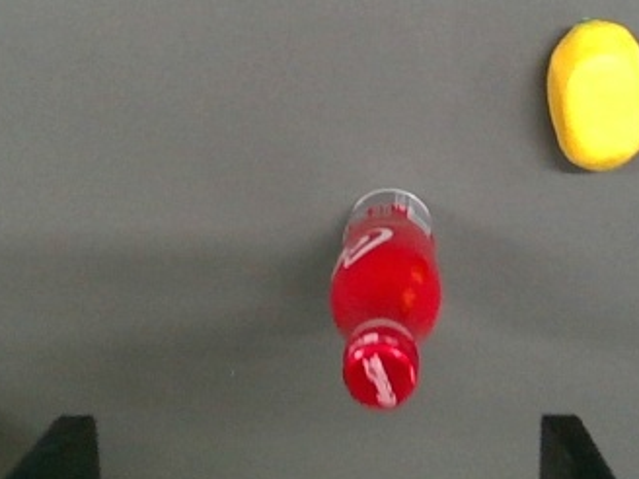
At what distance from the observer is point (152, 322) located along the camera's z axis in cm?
48.8

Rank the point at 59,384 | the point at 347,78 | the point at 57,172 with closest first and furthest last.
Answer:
1. the point at 347,78
2. the point at 57,172
3. the point at 59,384

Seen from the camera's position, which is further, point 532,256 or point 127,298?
point 127,298

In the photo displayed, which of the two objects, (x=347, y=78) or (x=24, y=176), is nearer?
(x=347, y=78)

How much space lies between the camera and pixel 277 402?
1.631 feet

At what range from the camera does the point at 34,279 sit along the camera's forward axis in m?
0.49

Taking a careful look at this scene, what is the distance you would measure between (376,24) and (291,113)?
7.2 centimetres

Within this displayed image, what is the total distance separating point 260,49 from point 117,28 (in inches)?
3.30

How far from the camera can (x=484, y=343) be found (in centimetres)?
47.2

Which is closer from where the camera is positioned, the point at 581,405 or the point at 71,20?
the point at 71,20

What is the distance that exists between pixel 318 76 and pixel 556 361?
230 mm

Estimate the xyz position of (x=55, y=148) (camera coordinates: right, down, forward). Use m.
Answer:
(-0.159, -0.055, 0.458)

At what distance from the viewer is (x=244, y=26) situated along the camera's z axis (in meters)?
0.43

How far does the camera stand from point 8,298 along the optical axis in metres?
0.49

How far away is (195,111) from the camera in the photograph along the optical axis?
0.44 meters

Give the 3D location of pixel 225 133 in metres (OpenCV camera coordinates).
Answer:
(-0.056, -0.064, 0.446)

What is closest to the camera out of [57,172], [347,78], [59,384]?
[347,78]

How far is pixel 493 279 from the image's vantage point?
0.46 meters

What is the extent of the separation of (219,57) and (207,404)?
0.22m

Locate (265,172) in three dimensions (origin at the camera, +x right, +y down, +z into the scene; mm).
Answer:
(-32, -41, 451)

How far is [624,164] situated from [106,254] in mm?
319

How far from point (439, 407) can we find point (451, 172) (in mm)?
155

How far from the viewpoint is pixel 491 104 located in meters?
0.43
